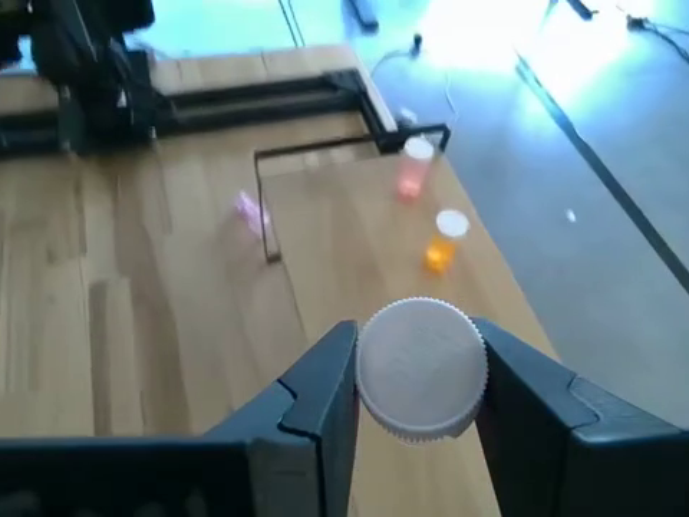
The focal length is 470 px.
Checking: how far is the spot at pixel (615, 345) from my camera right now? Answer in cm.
149.6
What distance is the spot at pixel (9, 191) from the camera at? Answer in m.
0.608
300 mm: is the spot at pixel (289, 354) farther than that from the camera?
Yes.
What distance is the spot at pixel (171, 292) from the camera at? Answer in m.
0.550
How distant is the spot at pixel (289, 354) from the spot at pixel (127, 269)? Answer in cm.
22.0
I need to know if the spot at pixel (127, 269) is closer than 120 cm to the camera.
Yes.
